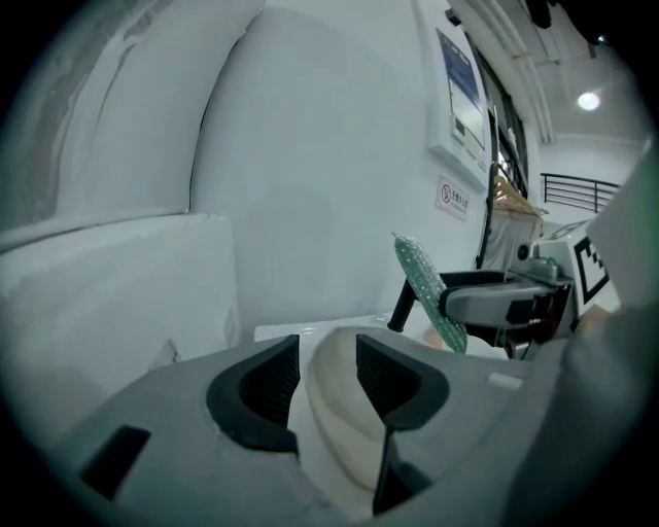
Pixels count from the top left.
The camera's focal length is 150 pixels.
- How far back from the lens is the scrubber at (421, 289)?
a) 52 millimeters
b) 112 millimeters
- b)
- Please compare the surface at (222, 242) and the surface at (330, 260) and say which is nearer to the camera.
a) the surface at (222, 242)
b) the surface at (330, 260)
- a)
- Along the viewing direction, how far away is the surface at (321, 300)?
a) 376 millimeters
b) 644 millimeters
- a)
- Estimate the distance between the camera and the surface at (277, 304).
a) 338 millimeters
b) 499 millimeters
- a)
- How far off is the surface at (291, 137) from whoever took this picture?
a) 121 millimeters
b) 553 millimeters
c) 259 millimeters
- c)
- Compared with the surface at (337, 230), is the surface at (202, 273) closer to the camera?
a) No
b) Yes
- b)
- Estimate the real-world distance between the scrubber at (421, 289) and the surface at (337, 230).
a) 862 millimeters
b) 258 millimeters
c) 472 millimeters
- b)
